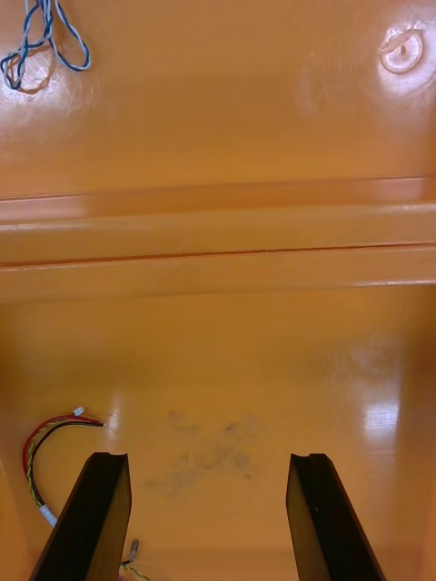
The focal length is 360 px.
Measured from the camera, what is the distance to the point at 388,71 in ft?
0.539

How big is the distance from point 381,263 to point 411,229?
0.049 feet

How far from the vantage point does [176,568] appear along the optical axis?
0.275m

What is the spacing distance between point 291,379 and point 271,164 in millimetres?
125

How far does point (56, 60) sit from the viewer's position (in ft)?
0.539

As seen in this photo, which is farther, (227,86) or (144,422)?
(144,422)

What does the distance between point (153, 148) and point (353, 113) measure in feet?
0.321

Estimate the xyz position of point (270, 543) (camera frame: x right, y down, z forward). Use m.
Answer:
(0.045, 0.189, 0.264)

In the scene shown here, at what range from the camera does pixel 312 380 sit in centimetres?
21.8

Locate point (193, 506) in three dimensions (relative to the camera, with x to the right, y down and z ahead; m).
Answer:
(-0.012, 0.154, 0.254)

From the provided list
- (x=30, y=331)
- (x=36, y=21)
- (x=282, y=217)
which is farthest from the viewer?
(x=30, y=331)

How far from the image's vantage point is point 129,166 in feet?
0.591

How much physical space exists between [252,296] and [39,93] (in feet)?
0.484

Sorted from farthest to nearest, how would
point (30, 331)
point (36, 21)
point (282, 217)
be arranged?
1. point (30, 331)
2. point (36, 21)
3. point (282, 217)

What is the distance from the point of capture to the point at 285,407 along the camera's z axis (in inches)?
8.85

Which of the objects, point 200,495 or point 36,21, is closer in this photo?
point 36,21

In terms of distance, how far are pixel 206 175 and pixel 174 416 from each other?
0.148 metres

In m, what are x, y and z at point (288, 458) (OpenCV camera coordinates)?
(0.052, 0.113, 0.238)

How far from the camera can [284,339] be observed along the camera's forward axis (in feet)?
0.688

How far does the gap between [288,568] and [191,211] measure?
290mm

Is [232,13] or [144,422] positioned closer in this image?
[232,13]

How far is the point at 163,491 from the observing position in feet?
0.819

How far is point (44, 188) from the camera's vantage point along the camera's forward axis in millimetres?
185
